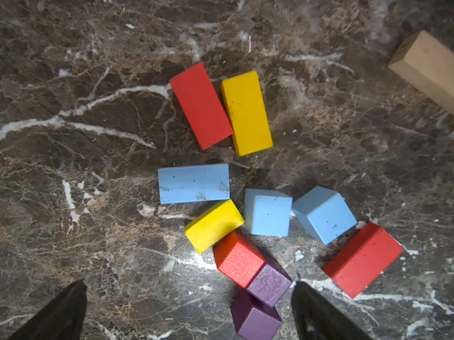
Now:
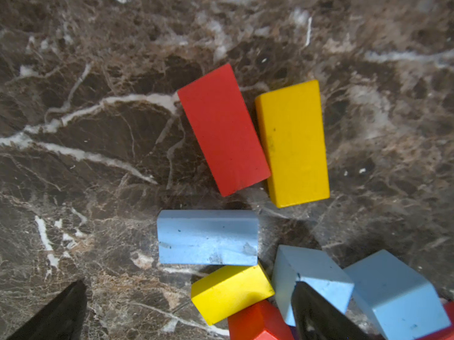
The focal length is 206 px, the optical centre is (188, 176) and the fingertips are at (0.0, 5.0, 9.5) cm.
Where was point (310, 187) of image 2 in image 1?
[260, 139]
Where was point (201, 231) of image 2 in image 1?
[189, 175]
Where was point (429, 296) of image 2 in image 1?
[341, 204]
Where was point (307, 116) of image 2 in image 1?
[252, 92]
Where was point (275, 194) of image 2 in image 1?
[237, 145]
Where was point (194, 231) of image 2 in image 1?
[184, 176]
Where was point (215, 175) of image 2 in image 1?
[196, 134]
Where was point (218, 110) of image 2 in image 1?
[196, 91]
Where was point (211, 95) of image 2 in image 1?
[191, 81]
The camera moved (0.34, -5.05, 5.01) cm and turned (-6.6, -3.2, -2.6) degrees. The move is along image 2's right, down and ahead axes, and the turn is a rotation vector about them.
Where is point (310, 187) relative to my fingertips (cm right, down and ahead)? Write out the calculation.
Same point in image 1: (260, 139)
Lens distortion: small
Corrected for the turn = (260, 139) rotated by (6.6, 3.2, 2.6) degrees = (278, 117)
Shift in y = 117 - 187 = -70 px
Pixels from centre = 117 - 176 = -59 px
Depth = (focal length * move down - pixels from centre * move ahead) / shift = (206 * (-5.05) - (-59) * 5.01) / (-70) = (-1040.3 - (-295.59)) / (-70) = -744.71 / (-70) = 10.6 cm
Right of the camera = (x - centre x) * depth / focal length = (310 - 188) * 10.6 / 206 = 6.3 cm
Down from the camera = (y - centre y) * depth / focal length = (187 - 176) * 10.6 / 206 = 0.6 cm
From the fingertips = (right, down, depth) - fingertips = (6.3, 0.6, 10.6) - (0.0, 5.0, 9.5) = (6.3, -4.4, 1.1) cm
Between the fingers? no
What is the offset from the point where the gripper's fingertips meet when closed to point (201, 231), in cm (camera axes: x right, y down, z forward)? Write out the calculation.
Same point in image 1: (189, 175)
Lens distortion: small
Corrected for the turn = (189, 175) rotated by (6.6, 3.2, 2.6) degrees = (201, 151)
Shift in y = 151 - 231 = -80 px
Pixels from centre = 151 - 176 = -25 px
Depth = (focal length * move down - pixels from centre * move ahead) / shift = (206 * (-5.05) - (-25) * 5.01) / (-80) = (-1040.3 - (-125.25)) / (-80) = -915.05 / (-80) = 11.4 cm
Right of the camera: about 0.7 cm
Down from the camera: about 2.8 cm
From the fingertips = (right, down, depth) - fingertips = (0.7, 2.8, 11.4) - (0.0, 5.0, 9.5) = (0.7, -2.2, 1.9) cm
Between the fingers? no
